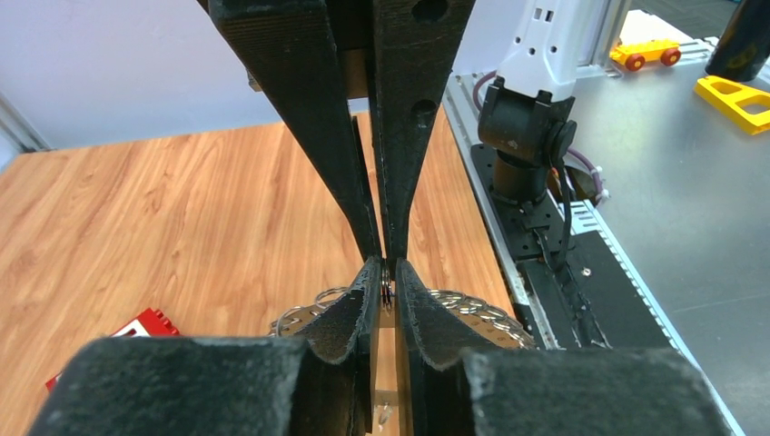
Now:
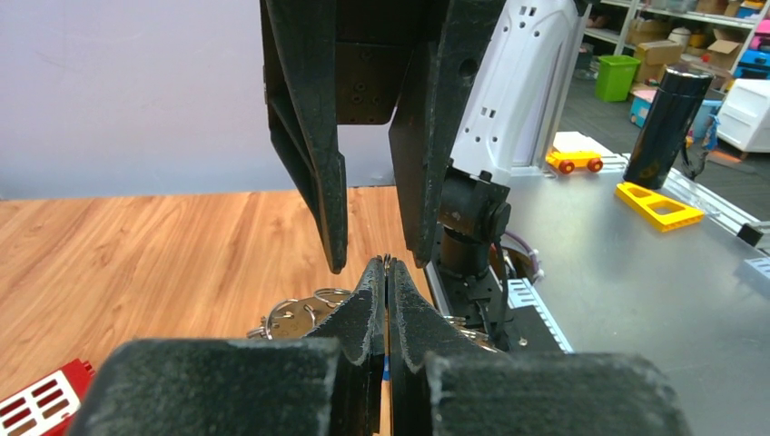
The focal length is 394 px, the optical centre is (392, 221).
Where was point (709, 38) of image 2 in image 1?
out of view
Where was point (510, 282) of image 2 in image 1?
[571, 205]
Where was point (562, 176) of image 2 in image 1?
[629, 74]
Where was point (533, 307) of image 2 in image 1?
[596, 232]
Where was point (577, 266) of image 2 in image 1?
[646, 183]
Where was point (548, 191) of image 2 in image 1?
[612, 94]
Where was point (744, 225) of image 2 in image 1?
out of view
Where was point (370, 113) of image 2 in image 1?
moved
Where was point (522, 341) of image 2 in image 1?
[585, 271]
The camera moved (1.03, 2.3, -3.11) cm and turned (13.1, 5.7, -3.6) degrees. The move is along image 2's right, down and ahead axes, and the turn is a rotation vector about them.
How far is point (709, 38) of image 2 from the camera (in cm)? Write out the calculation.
Match in image 1: out of view, so can't triangulate
Depth by eye ≈ 335.2 cm
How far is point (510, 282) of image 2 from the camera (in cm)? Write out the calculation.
Match in image 1: (571, 205)
Lens distortion: small
Corrected for the turn = (571, 205) rotated by (-13.1, -5.7, 3.6) degrees = (526, 305)
Parallax in y = 305 − 282 = 23 px
Pixels from centre = 305 − 221 = 84 px
Depth = (focal length × move down − pixels from centre × move ahead) ÷ parallax = (394 × 2.3 − 84 × (-3.11)) ÷ 23 = (906.2 − (-261.24)) ÷ 23 = 1167.44 ÷ 23 = 50.8 cm
